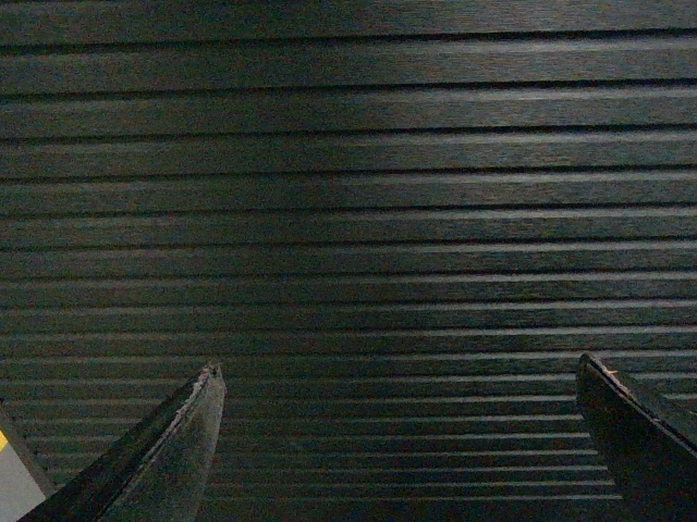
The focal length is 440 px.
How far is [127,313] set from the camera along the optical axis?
30.3cm

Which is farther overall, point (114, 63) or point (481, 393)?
point (481, 393)

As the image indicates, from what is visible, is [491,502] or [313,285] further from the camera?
[491,502]

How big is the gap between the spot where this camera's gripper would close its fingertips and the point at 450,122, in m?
0.176

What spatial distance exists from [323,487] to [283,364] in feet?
0.487

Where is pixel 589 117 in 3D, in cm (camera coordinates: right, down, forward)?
(12.5, -8.2, 23.6)

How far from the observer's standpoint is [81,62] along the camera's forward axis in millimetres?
224

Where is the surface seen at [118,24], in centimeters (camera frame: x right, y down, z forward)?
(-11.9, -12.2, 21.6)

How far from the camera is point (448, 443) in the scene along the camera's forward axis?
362mm

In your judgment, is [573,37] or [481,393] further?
[481,393]

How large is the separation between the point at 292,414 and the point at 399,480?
4.74 inches

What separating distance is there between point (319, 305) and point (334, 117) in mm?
123

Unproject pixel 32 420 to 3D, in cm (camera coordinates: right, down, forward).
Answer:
(-26.6, 12.4, 35.4)

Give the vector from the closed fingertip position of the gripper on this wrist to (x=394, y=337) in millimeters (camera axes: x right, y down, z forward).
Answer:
(17, 26, 210)

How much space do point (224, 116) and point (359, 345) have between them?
0.569 ft

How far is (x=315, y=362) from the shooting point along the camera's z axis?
0.321 m

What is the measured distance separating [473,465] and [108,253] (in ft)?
1.084

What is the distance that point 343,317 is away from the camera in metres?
0.300

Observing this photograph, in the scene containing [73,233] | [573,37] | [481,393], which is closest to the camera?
[573,37]

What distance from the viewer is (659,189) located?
25.4 centimetres

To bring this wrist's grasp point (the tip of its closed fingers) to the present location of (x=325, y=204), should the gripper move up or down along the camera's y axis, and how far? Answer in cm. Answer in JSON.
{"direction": "up", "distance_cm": 6.1}

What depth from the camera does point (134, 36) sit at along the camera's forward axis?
0.716 ft

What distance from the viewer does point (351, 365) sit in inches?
12.65

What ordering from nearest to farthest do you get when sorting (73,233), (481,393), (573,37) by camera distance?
(573,37), (73,233), (481,393)

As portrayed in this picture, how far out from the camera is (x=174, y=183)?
0.256 meters

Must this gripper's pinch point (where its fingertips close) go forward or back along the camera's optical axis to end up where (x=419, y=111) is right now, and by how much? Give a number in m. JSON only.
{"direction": "forward", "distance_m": 0.134}

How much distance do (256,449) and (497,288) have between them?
0.783 feet
